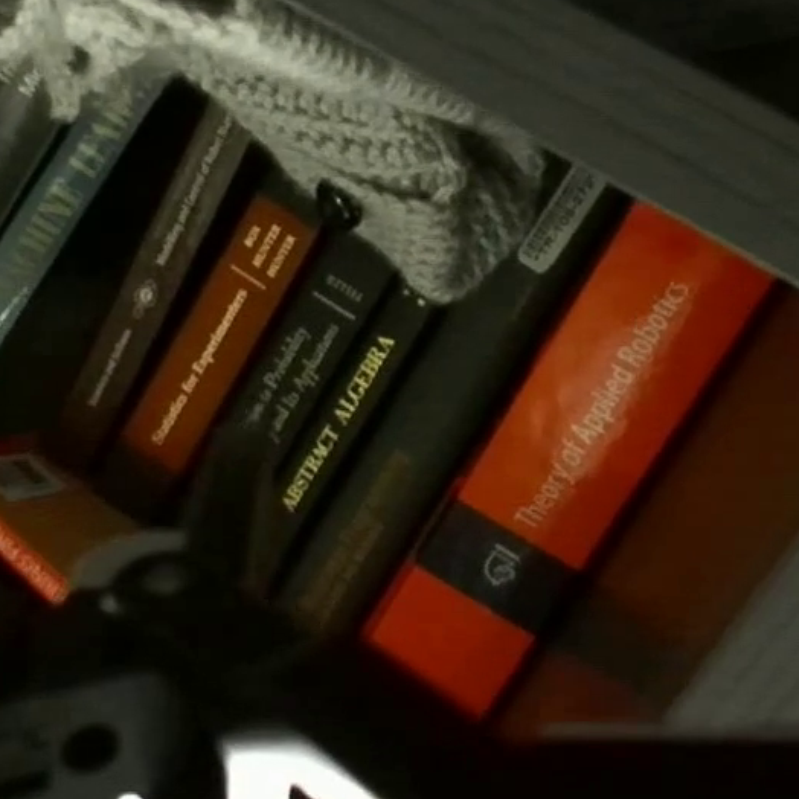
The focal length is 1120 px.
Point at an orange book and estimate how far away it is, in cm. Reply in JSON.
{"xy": [670, 295], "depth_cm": 35.1}
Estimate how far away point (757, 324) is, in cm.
34.6
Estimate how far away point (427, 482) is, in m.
0.40
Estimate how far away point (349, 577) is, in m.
0.42
